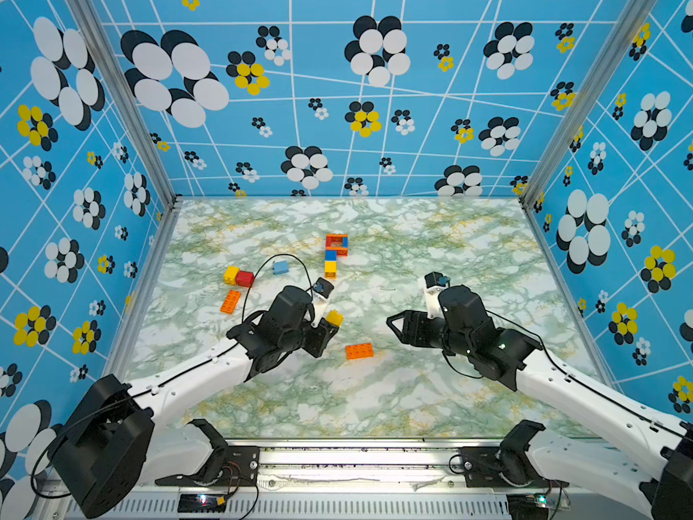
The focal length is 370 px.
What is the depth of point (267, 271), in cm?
105.0
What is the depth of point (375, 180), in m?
1.214
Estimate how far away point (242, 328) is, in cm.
62.7
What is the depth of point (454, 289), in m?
0.657
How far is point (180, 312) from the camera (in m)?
0.970
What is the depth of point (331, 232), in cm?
111.8
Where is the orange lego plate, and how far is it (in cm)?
(337, 242), 109.8 cm
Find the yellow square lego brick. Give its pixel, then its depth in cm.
(229, 276), 101.5 cm
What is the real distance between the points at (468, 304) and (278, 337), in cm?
32.0
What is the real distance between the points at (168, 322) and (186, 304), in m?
0.061
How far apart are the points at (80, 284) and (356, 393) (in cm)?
66.2
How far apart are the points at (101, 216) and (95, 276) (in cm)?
14.6
